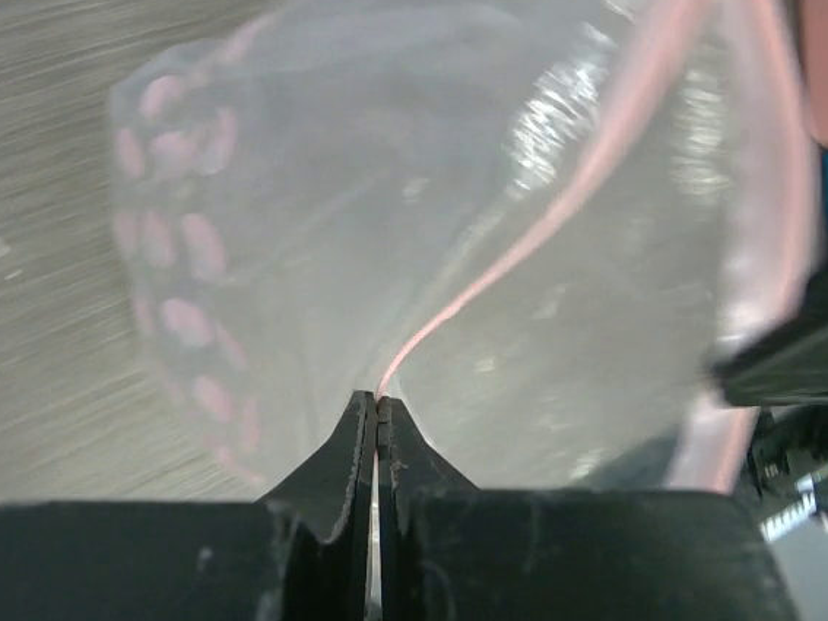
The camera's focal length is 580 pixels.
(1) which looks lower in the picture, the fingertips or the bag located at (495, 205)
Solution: The fingertips
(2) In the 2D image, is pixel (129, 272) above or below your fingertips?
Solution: Above
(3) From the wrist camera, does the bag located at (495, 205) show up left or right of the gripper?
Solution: right
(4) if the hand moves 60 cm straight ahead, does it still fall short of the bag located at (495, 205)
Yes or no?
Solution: No
